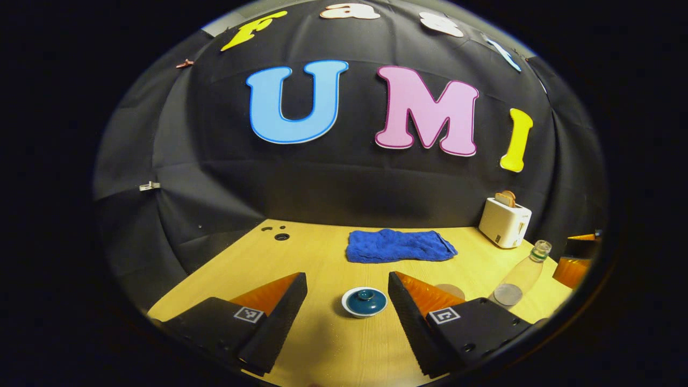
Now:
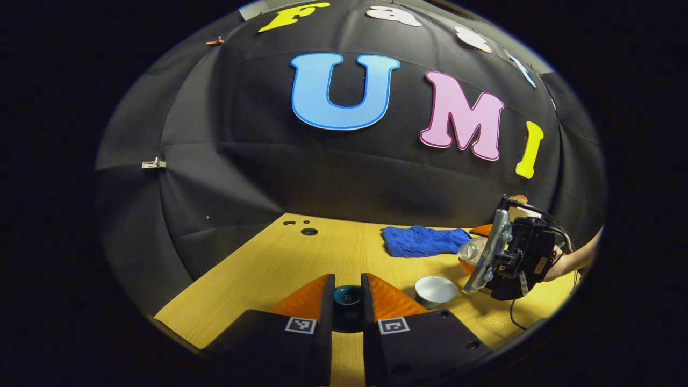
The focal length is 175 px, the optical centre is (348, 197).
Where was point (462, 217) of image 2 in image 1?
[440, 217]
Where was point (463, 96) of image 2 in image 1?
[424, 89]
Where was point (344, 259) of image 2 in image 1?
[304, 264]
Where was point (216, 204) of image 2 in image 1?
[206, 215]
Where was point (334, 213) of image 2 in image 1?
[306, 218]
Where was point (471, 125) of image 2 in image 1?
[437, 120]
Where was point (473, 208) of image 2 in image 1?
[452, 207]
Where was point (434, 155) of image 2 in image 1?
[396, 156]
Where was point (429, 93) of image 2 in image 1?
[383, 91]
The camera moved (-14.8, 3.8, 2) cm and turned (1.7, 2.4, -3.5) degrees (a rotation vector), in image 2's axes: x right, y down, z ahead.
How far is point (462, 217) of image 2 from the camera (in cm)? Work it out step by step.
In image 1: (440, 217)
Lens distortion: too large to triangulate
Depth ~ 62.0 cm
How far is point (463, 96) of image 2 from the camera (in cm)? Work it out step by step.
In image 1: (424, 89)
Lens distortion: too large to triangulate
Depth ~ 38.9 cm
